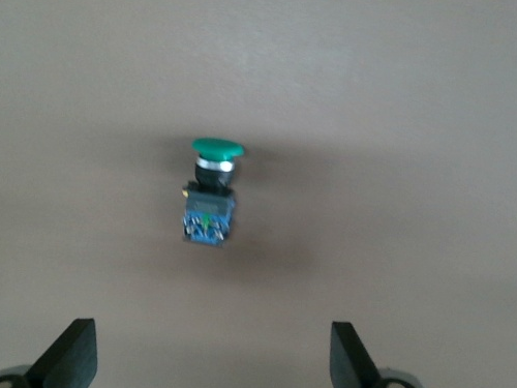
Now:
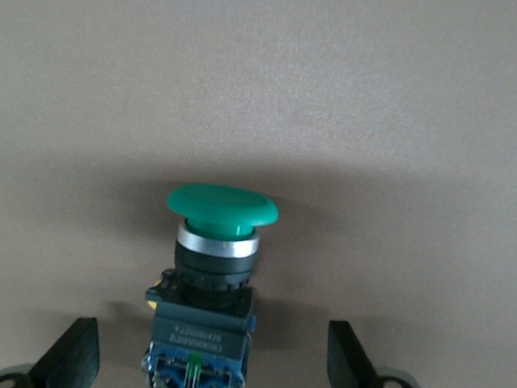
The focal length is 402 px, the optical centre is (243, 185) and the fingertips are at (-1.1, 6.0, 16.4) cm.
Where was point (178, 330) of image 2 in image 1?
[197, 204]
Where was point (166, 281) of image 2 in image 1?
[191, 185]
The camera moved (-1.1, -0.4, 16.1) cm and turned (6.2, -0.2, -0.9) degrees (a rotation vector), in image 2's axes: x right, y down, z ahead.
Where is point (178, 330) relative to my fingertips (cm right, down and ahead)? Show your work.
In image 1: (197, 204)
Lens distortion: small
Without the rotation = (197, 204) rotated by (-6.2, 0.2, 0.9) degrees = (197, 247)
Disparity in y = 247 − 330 = -83 px
Pixels from centre = 247 − 185 = 62 px
Depth = (focal length × move down − pixels from centre × move ahead) ÷ disparity = (402 × (-0.4) − 62 × 16.1) ÷ (-83) = (-160.8 − 998.2) ÷ (-83) = -1159 ÷ (-83) = 14.0 cm
Right of the camera = (x − centre x) × depth ÷ focal length = (178 − 243) × 14.0 ÷ 402 = -2.3 cm
Down from the camera = (y − centre y) × depth ÷ focal length = (330 − 185) × 14.0 ÷ 402 = 5.0 cm
From the fingertips = (right, down, depth) − fingertips = (-2.3, 5.0, 14.0) − (-1.1, 6.0, 16.4) = (-1.2, -1.0, -2.4) cm
If I closed now, would that point be between the fingertips? maybe
